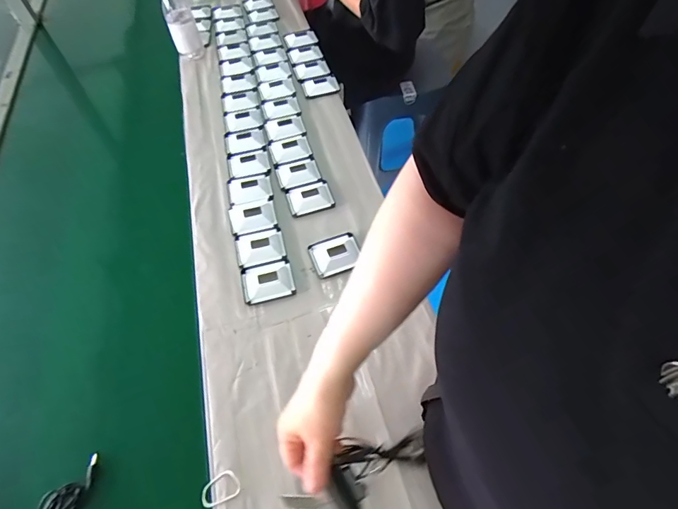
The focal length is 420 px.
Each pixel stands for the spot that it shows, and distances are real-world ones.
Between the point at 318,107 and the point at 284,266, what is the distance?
0.447 meters

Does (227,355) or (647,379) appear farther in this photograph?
(227,355)

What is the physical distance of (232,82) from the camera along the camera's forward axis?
3.202 feet

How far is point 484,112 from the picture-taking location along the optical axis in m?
0.257

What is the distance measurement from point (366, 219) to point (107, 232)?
4.567 ft

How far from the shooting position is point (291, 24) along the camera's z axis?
1198mm

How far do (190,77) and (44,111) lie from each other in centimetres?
61.3

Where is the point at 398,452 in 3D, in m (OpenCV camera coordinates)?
(0.070, 0.233, 0.500)

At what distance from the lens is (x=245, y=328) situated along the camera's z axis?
0.628 meters

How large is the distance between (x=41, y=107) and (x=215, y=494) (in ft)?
4.249

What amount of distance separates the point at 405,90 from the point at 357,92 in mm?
207

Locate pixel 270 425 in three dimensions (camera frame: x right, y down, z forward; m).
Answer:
(-0.088, 0.222, 0.549)

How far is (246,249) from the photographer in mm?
699

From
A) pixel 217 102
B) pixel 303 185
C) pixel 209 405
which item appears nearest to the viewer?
pixel 209 405

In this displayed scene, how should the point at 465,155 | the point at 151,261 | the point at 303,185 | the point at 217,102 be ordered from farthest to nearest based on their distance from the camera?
the point at 151,261 → the point at 217,102 → the point at 303,185 → the point at 465,155

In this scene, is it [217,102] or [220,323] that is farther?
[217,102]

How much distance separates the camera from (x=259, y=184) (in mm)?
785

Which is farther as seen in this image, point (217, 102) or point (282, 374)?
point (217, 102)

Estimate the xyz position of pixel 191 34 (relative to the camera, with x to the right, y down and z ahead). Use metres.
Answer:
(-0.372, -0.553, 1.069)

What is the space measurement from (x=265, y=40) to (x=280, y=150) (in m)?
0.450

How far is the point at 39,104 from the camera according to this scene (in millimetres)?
1264

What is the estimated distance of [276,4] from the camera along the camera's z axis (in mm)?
1208

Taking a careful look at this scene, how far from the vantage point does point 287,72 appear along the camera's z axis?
1011mm
